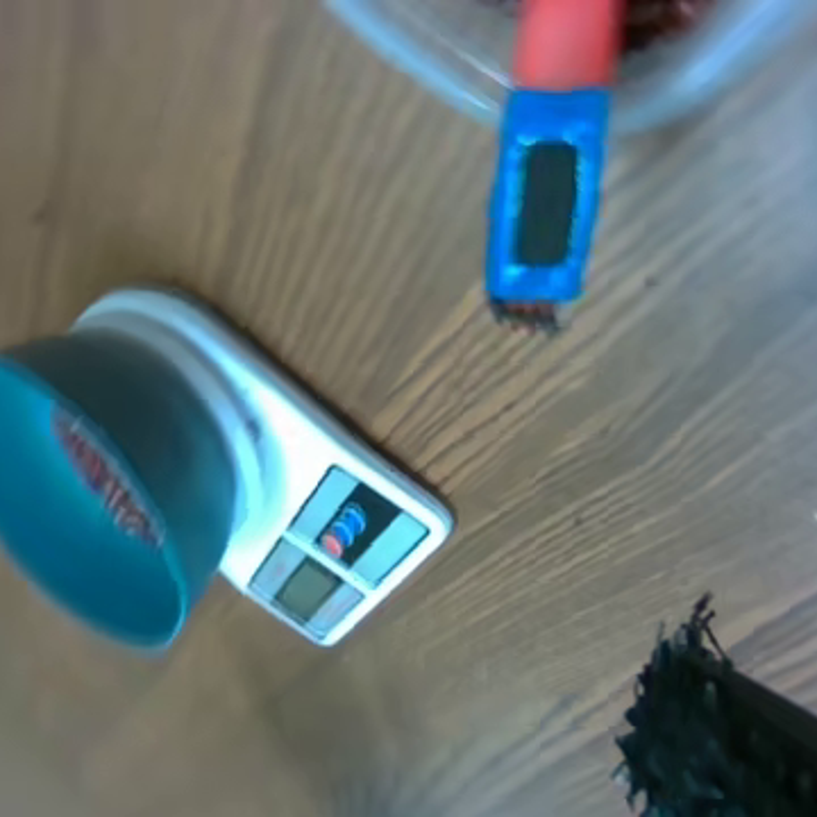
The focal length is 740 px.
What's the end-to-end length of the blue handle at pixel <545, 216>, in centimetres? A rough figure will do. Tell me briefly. Around 4 centimeters, longest side.
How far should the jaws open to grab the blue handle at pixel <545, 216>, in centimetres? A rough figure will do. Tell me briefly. It measures about 2 centimeters.
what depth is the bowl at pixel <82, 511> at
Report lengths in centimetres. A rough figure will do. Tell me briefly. I'd estimate 43 centimeters.
